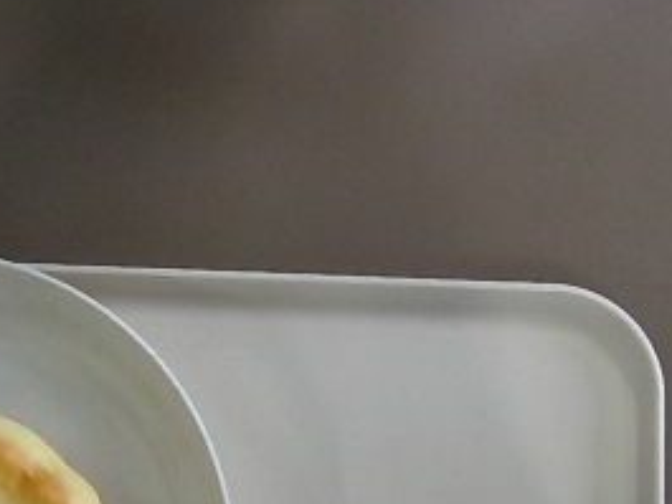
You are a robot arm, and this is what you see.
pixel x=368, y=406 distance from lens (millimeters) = 375
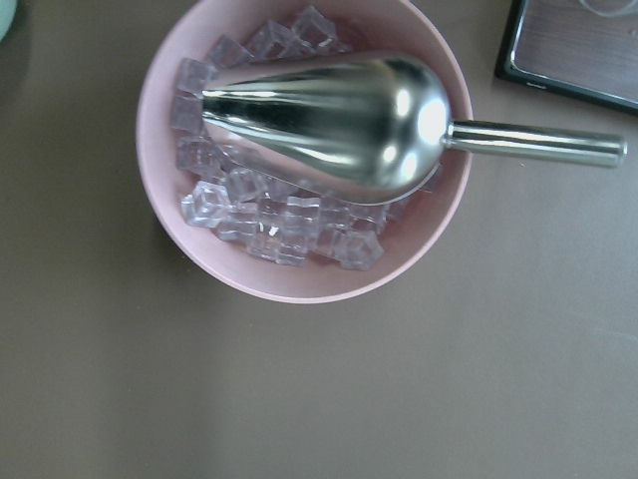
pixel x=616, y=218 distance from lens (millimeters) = 399
